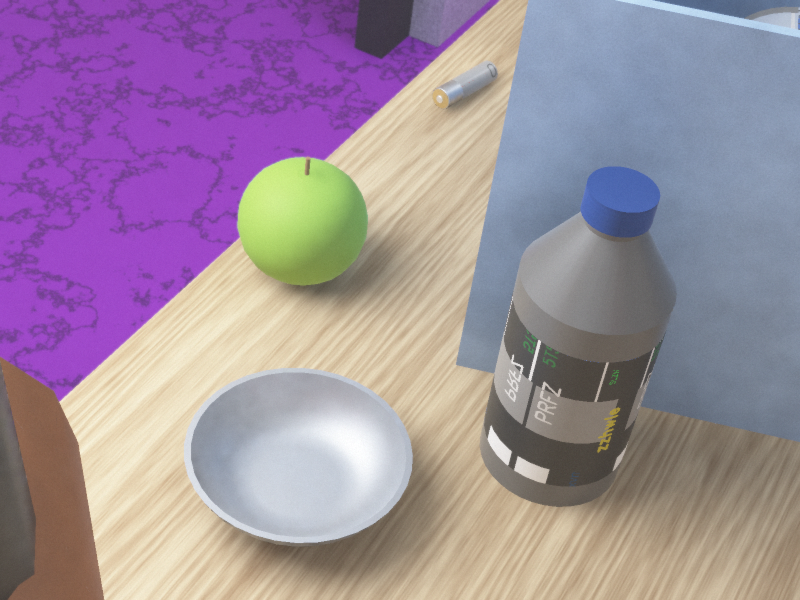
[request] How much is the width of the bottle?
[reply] around 2.6 inches
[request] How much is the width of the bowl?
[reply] around 4.0 inches
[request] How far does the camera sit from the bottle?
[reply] around 22.1 inches
